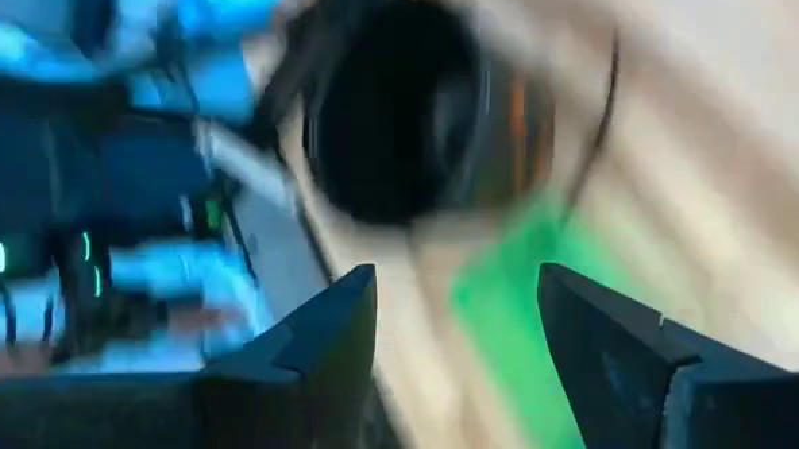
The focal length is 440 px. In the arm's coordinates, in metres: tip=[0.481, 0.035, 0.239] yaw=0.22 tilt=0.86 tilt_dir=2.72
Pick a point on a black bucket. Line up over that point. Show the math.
Black bucket: at (404, 112)
Going straight down, the gripper lands at: (689, 266)
Offset right in the picture ~ -0.217 m
Offset up in the picture ~ 0.141 m
Picture right, in the arm's axes = (cos(yaw), sin(yaw)) = (cos(0.22), sin(0.22)) = (0.976, 0.218)
Picture up, in the arm's axes = (-sin(yaw), cos(yaw)) = (-0.218, 0.976)
Move = offset right * picture right + offset up * picture up = -0.217 * (0.976, 0.218) + 0.141 * (-0.218, 0.976) = (-0.243, 0.090) m
Target = tip + move = (0.481, 0.035) + (-0.243, 0.090) = (0.238, 0.125) m
Length of the move = sqrt((-0.243)**2 + 0.090**2) = 0.259 m
Lined up before moving (within 0.02 m)? 0.259 >= 0.02, so no
